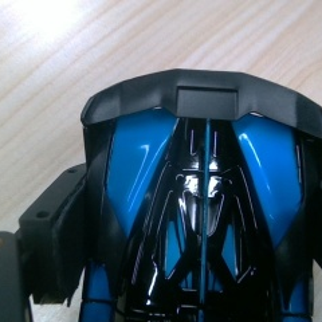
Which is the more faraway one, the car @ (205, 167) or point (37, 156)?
Point (37, 156) is deeper.
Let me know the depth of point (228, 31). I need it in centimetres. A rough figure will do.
I'd say 15 cm.
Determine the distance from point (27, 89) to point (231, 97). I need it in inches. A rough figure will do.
I'd say 4 in.
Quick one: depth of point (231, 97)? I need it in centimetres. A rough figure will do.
I'd estimate 8 cm.
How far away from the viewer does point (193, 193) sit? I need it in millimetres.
I'd estimate 76 mm.
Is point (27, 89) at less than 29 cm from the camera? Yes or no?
Yes.
